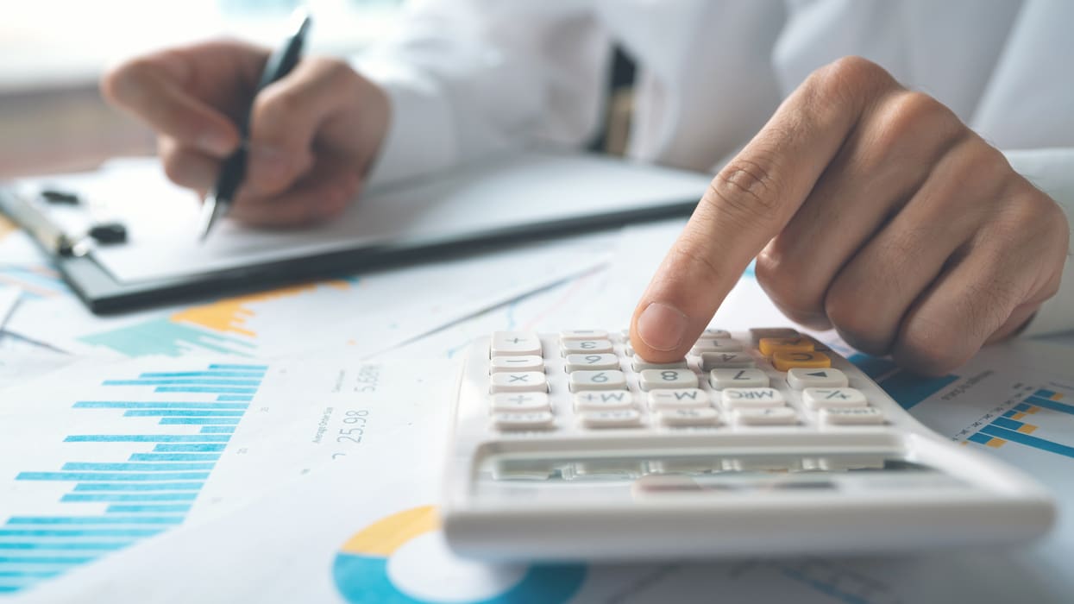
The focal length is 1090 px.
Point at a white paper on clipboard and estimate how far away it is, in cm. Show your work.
Location: (372, 216)
Edges: (60, 210), (705, 184)
Size in the image = sqrt((705 - 60)**2 + (210 - 184)**2) = 646 px
True size ~ 27.9 cm
Distance from the camera = focal length * true size / size in the image = 1090 * 27.9 / 646 = 47.1 cm
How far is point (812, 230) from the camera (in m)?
0.317
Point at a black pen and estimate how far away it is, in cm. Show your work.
Location: (239, 157)
Edges: (200, 236), (305, 11)
Size in the image = sqrt((305 - 200)**2 + (236 - 11)**2) = 248 px
True size ~ 10.4 cm
Distance from the camera = focal length * true size / size in the image = 1090 * 10.4 / 248 = 45.7 cm
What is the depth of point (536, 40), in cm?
61.2
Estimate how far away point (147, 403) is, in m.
0.309
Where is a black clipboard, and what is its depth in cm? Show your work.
Location: (333, 261)
Edges: (65, 272), (698, 197)
Size in the image = sqrt((698 - 65)**2 + (272 - 197)**2) = 637 px
True size ~ 24.1 cm
Distance from the camera = focal length * true size / size in the image = 1090 * 24.1 / 637 = 41.2 cm
